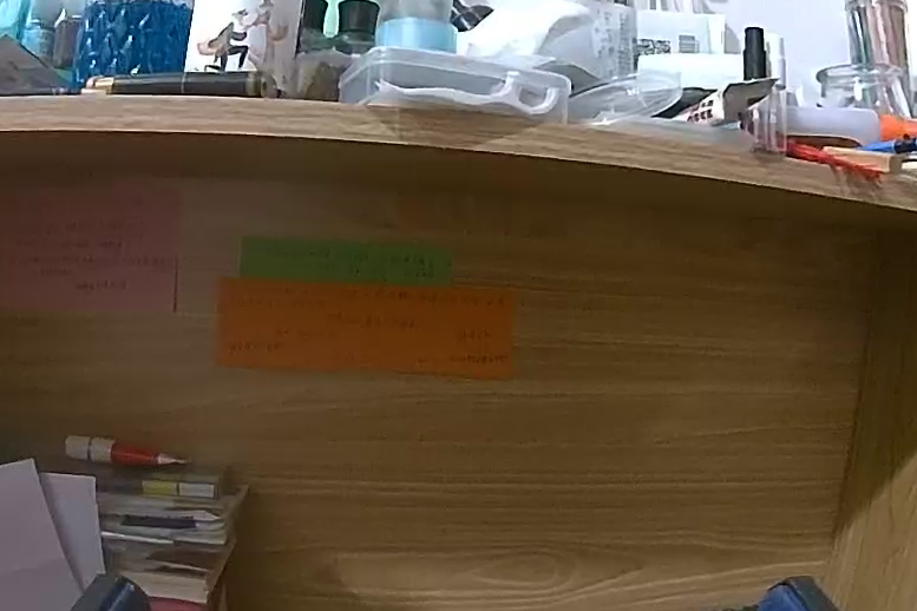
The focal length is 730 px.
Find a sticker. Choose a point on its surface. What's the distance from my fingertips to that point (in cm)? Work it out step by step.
Where the fingertips would meet: at (453, 563), depth ≈ 13.1 cm
Sticker: at (313, 260), depth ≈ 48.1 cm
Forward = object depth - fingertip depth = 48.1 - 13.1 = 35.0 cm
Right of the fingertips ≈ -9.6 cm
Down from the fingertips ≈ -11.2 cm
Total distance = √(forward² + right² + down²) = √(35.0² + (-9.6)² + (-11.2)²) = 38.0 cm
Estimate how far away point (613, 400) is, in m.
0.534
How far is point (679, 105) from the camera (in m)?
0.289
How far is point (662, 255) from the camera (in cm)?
51.9
